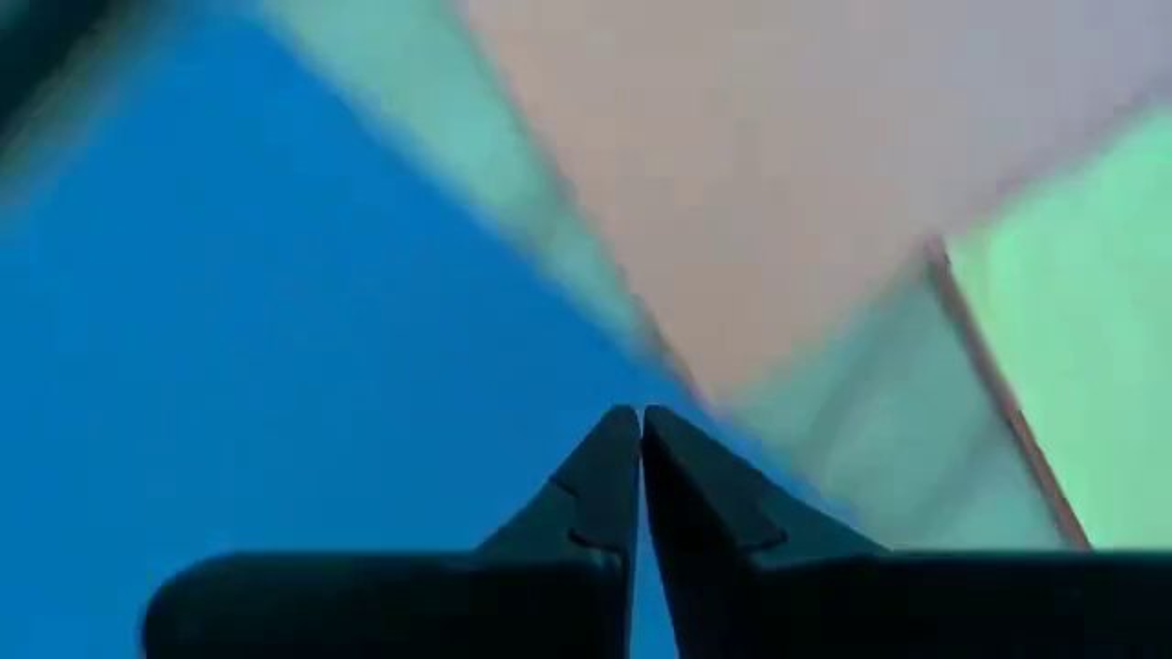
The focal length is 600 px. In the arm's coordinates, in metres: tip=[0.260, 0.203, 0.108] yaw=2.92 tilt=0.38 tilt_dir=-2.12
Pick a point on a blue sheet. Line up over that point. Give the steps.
Blue sheet: pixel (282, 337)
Where the gripper would land: (583, 391)
Gap right in the image: about -0.100 m
Gap up in the image: about 0.020 m
Image right, in the arm's axes = (cos(yaw), sin(yaw)) = (cos(2.92), sin(2.92)) = (-0.976, 0.220)
Image up, in the arm's axes = (-sin(yaw), cos(yaw)) = (-0.220, -0.976)
Move = gap right * image right + gap up * image up = -0.100 * (-0.976, 0.220) + 0.020 * (-0.220, -0.976) = (0.093, -0.042) m
New position = tip + move = (0.260, 0.203) + (0.093, -0.042) = (0.353, 0.161) m
Distance to move = sqrt(0.093^2 + (-0.042)^2) = 0.102 m
Lined up to begin with (within 0.02 m)? 0.102 >= 0.02, so no
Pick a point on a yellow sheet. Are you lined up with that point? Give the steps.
Yellow sheet: pixel (1064, 266)
Where the gripper would land: (583, 391)
Gap right in the image: about 0.198 m
Gap up in the image: about 0.048 m
Image right, in the arm's axes = (cos(yaw), sin(yaw)) = (cos(2.92), sin(2.92)) = (-0.976, 0.220)
Image up, in the arm's axes = (-sin(yaw), cos(yaw)) = (-0.220, -0.976)
Move = gap right * image right + gap up * image up = 0.198 * (-0.976, 0.220) + 0.048 * (-0.220, -0.976) = (-0.204, -0.003) m
New position = tip + move = (0.260, 0.203) + (-0.204, -0.003) = (0.056, 0.200) m
Distance to move = sqrt((-0.204)^2 + (-0.003)^2) = 0.204 m
Lined up (within 0.02 m)? 0.204 >= 0.02, so no
